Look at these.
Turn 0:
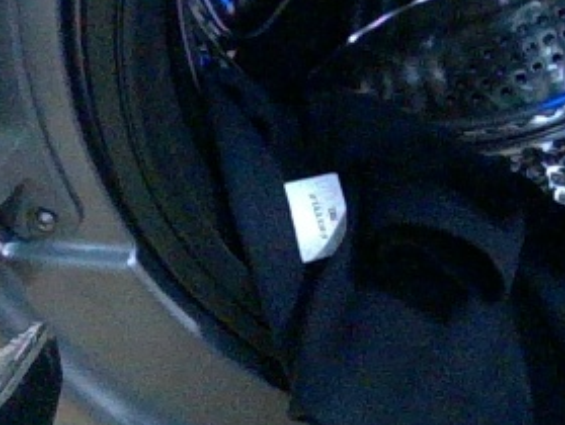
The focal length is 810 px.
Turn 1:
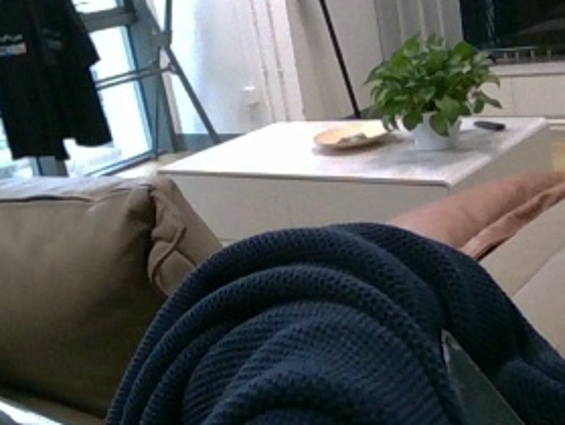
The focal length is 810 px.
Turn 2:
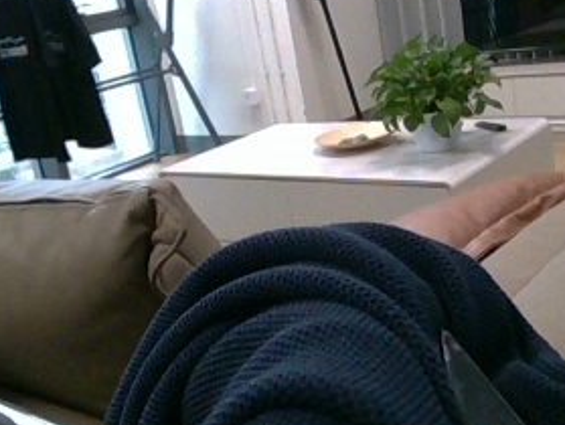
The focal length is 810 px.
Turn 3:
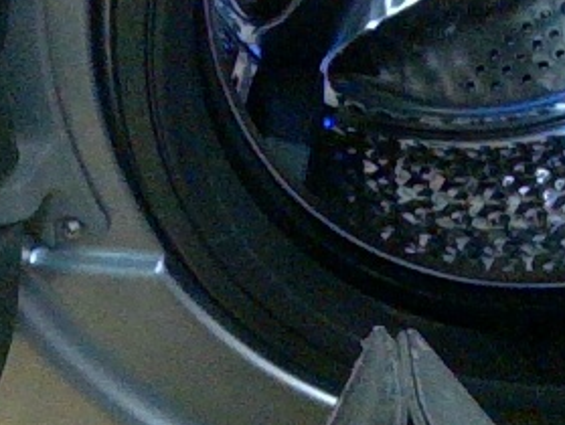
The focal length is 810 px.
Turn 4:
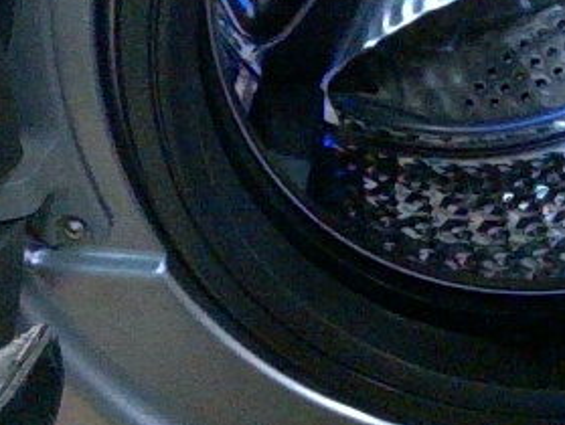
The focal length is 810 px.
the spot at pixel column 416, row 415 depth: 15.2 in.
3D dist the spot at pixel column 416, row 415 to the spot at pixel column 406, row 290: 2.9 in.
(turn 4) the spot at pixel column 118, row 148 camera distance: 12.4 in.
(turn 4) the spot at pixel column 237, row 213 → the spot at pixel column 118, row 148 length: 2.5 in.
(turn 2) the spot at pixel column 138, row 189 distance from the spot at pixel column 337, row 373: 23.9 in.
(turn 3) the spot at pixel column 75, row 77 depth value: 11.6 in.
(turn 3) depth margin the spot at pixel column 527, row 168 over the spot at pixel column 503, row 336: 12.7 in.
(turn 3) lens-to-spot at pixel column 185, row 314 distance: 13.8 in.
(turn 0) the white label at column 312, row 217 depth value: 14.0 in.
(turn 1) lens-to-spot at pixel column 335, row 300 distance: 3.7 in.
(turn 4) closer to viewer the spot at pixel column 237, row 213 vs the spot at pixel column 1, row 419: The spot at pixel column 1, row 419.
